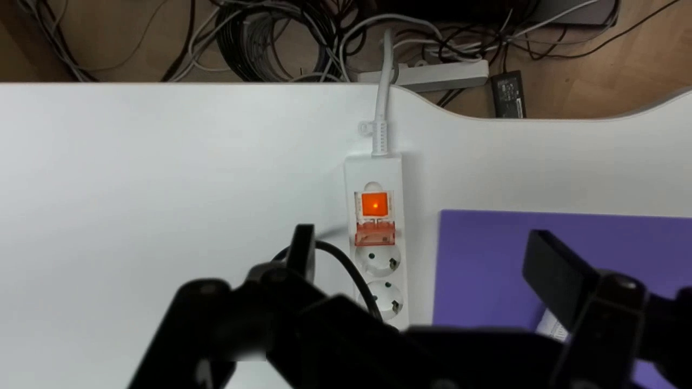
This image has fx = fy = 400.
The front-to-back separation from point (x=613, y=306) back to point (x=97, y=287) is 13.2 inches.
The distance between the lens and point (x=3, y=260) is 17.3 inches.
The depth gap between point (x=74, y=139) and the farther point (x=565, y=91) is 24.9 inches.
